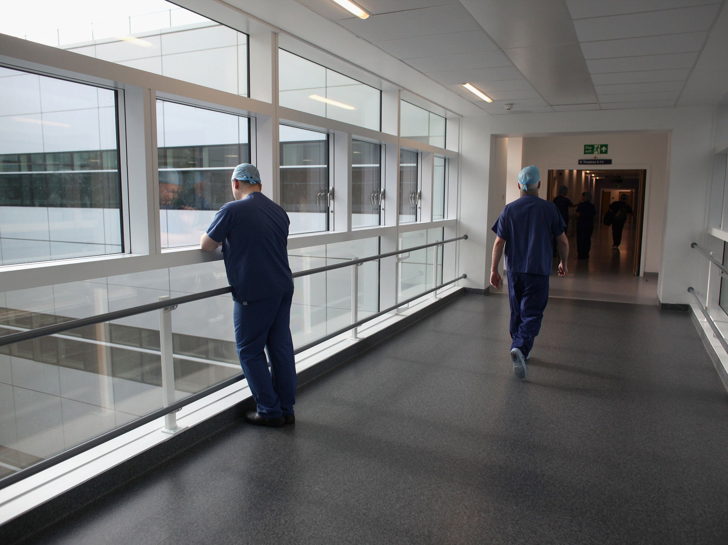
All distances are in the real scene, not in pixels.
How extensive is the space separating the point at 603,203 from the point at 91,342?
22.1 m

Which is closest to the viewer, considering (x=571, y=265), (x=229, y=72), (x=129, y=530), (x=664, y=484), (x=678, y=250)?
(x=129, y=530)

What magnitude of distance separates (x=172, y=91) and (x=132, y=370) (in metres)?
1.66

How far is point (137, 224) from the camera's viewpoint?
10.6 feet

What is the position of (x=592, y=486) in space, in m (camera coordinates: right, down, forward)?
(1.13, 1.06, 2.78)

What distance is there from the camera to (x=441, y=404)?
385cm

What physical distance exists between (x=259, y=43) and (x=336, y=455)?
2.89m

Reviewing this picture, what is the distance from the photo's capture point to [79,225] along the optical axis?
9.93 ft

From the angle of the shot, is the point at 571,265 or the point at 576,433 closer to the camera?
the point at 576,433

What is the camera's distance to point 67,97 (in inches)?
115

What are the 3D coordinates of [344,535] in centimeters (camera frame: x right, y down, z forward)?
(-8, 111, 235)

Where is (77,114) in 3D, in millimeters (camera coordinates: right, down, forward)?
(-1524, -844, 2980)

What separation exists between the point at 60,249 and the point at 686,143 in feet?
23.3

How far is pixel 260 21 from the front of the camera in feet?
12.5

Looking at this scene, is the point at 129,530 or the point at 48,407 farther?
the point at 48,407

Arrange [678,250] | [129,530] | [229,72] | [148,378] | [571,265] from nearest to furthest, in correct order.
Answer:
[129,530] → [148,378] → [229,72] → [678,250] → [571,265]

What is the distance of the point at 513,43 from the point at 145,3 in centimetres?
258

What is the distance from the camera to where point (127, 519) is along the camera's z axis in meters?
2.45

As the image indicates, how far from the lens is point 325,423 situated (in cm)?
350

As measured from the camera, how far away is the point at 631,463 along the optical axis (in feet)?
9.95

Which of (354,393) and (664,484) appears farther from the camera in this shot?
(354,393)

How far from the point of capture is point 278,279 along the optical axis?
3303 mm

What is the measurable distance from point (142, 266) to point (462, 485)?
82.6 inches
